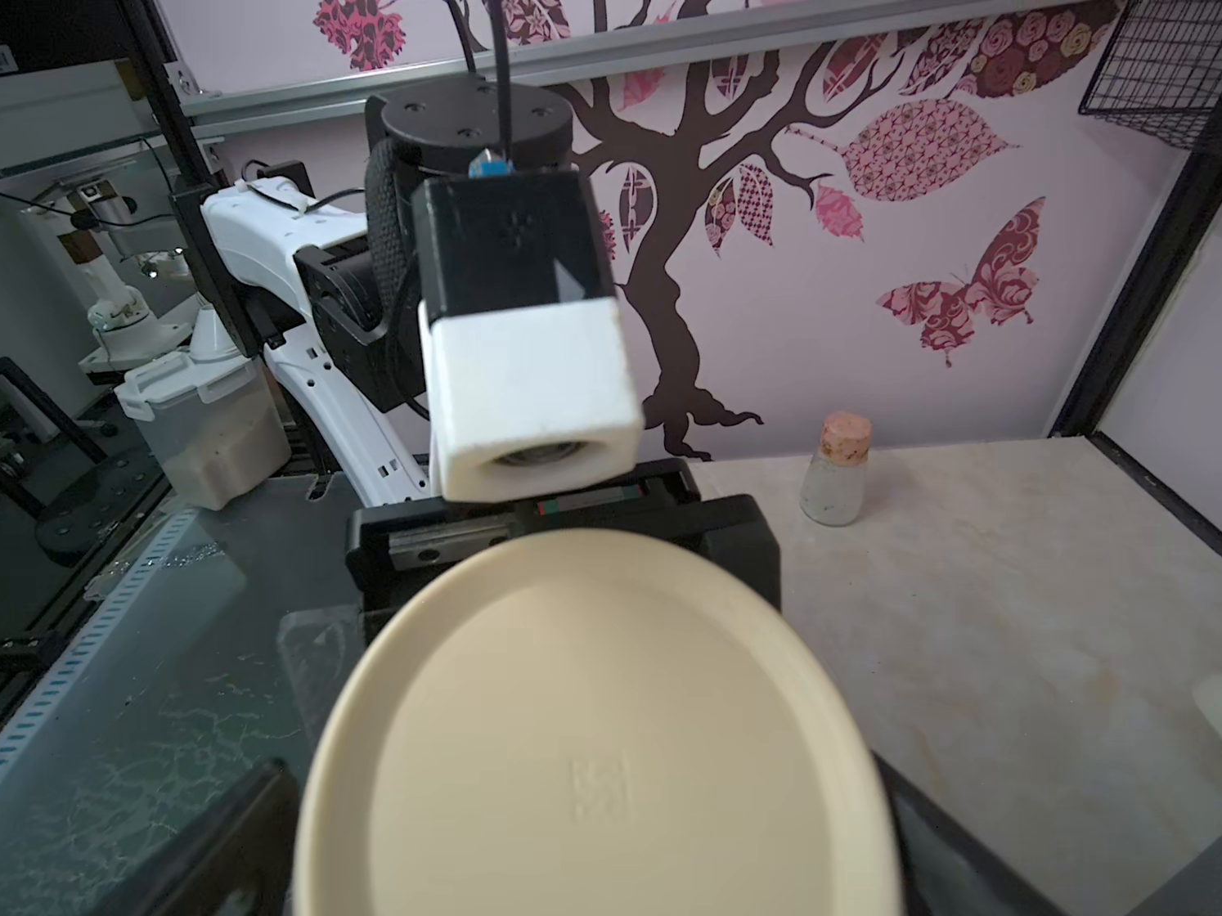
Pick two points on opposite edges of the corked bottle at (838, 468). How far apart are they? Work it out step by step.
True size ≈ 12.2 cm
Endpoints: (824, 524), (852, 414)
Size in pixels = sqrt((852 - 824)^2 + (524 - 414)^2) = 114 px
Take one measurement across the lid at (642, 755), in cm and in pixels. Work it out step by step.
True size ≈ 8.3 cm
Endpoints: (315, 755), (870, 755)
Size in pixels = 870 - 315 = 555 px
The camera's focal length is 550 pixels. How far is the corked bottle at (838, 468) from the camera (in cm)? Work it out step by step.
Depth = focal length * true size / size in pixels = 550 * 12.2 / 114 = 58.9 cm
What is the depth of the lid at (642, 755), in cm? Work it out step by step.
Depth = focal length * true size / size in pixels = 550 * 8.3 / 555 = 8.2 cm
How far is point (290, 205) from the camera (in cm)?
35.7
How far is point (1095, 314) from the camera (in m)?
0.652
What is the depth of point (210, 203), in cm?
38.8
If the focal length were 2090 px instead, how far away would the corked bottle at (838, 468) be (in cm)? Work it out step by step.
Depth = focal length * true size / size in pixels = 2090 * 12.2 / 114 = 223.7 cm
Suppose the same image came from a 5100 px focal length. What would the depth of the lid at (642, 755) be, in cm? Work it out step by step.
Depth = focal length * true size / size in pixels = 5100 * 8.3 / 555 = 76.3 cm
